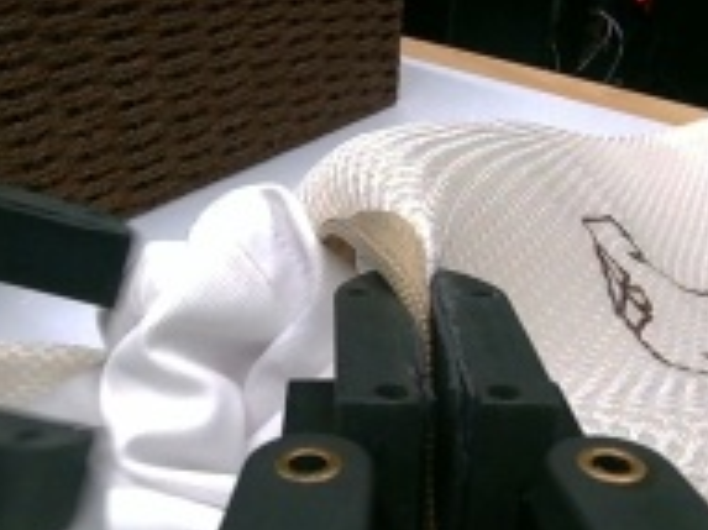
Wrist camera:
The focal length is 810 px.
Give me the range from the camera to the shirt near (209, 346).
16.2 centimetres

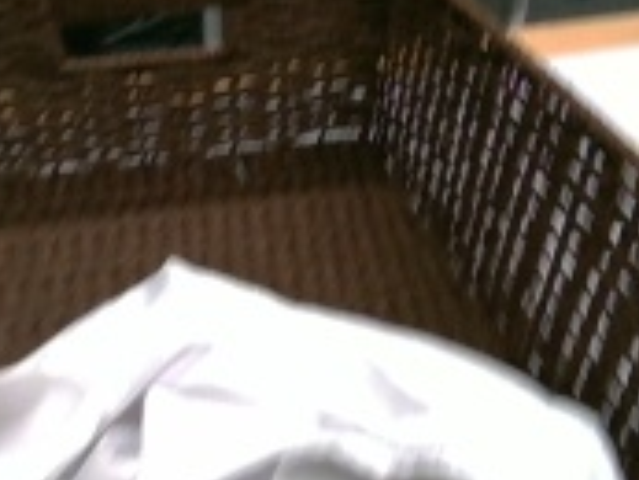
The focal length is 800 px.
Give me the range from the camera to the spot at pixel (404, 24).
38.6 centimetres

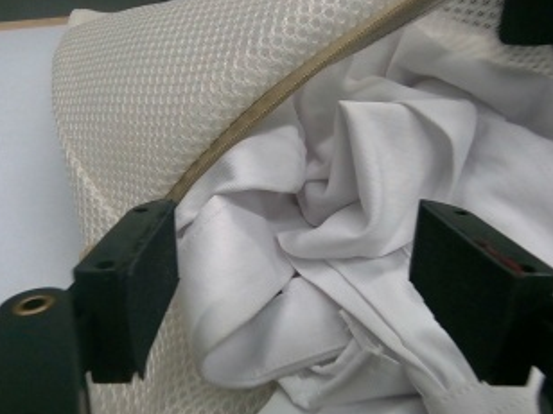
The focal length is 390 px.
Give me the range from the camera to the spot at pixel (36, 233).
18.4 centimetres

